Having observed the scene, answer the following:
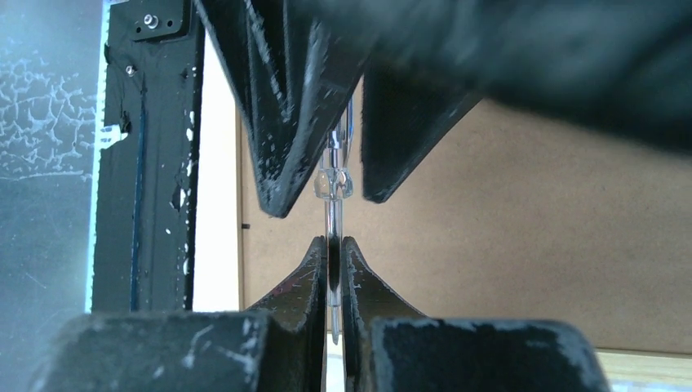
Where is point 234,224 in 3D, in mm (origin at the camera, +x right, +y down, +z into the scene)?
(-100, 23, 315)

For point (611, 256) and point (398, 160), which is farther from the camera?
point (611, 256)

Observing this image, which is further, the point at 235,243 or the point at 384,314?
the point at 235,243

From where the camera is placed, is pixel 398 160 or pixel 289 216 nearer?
pixel 398 160

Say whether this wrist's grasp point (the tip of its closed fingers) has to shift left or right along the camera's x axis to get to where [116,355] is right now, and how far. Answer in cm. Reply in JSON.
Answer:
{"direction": "left", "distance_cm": 1.7}

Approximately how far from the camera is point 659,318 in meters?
0.21

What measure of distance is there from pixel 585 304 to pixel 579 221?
0.05 metres

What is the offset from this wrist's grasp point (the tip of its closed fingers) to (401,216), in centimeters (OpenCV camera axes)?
(4.4, -0.7, 11.2)

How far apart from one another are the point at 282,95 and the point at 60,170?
0.42 meters

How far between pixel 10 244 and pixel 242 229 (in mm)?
316

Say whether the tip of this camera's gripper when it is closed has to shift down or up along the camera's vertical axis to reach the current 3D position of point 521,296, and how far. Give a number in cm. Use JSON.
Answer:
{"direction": "down", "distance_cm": 4.4}

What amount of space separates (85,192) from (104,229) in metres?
0.05

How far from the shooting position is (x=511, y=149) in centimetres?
23.9

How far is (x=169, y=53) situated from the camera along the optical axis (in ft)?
1.14

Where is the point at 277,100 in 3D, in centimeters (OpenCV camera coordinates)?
(-1.9, -2.7, 9.5)

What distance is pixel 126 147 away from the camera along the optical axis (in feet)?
1.17

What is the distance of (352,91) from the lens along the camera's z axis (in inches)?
3.43

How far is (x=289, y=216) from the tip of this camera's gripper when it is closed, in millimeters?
152

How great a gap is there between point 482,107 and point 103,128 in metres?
0.37

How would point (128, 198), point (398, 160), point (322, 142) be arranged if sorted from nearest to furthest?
point (322, 142), point (398, 160), point (128, 198)

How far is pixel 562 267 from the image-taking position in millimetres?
225

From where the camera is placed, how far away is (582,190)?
0.22m

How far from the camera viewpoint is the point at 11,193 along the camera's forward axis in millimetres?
409

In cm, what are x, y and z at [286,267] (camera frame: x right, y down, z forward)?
(-5.0, 5.8, 29.5)

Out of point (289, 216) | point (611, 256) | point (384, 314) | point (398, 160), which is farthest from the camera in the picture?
point (289, 216)

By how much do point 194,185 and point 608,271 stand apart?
33.1 centimetres

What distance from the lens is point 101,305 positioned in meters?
0.36
